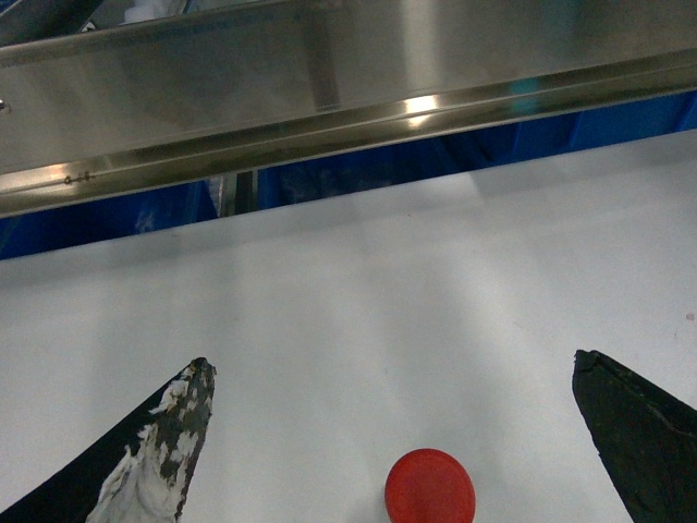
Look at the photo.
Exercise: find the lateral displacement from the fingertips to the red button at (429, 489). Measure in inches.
Right 0.8in
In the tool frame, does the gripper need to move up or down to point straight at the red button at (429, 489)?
Down
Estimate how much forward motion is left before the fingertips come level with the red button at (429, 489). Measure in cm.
Around 3.7cm
